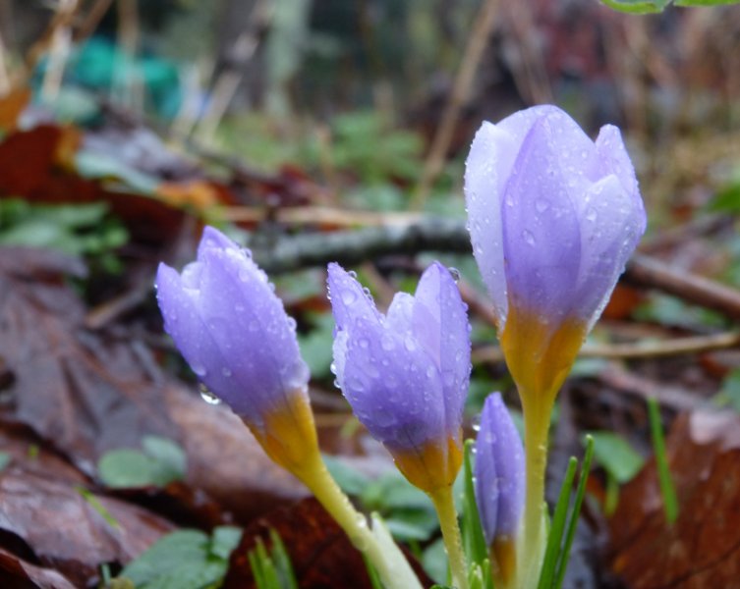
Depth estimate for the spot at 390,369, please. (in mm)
From the viewpoint of this photo, the spot at 390,369 is 197 millimeters away.
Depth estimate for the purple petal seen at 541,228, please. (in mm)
From the viewpoint of this photo, the purple petal seen at 541,228 is 197 millimeters away.
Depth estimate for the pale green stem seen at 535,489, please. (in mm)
From the viewpoint of this photo, the pale green stem seen at 535,489 is 219 millimeters away.
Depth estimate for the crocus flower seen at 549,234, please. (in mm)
From the viewpoint of this photo, the crocus flower seen at 549,234 is 198 millimeters away.
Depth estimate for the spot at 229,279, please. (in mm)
From the viewpoint of this photo, the spot at 229,279 is 205 millimeters away.
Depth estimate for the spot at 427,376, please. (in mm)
From the viewpoint of this photo, the spot at 427,376 is 200 millimeters away.
